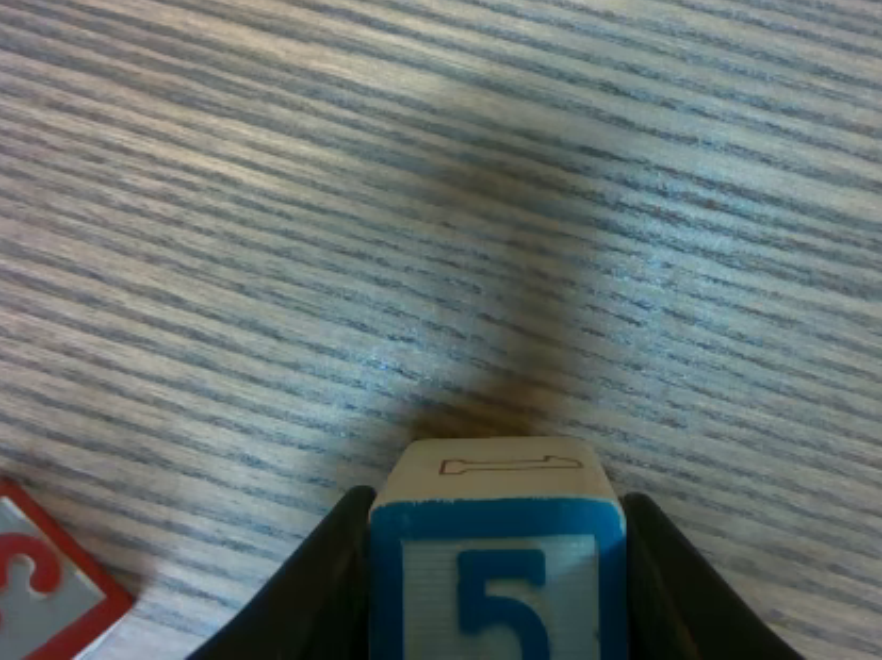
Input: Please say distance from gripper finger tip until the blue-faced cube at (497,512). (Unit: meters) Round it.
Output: Something like 0.02 m.
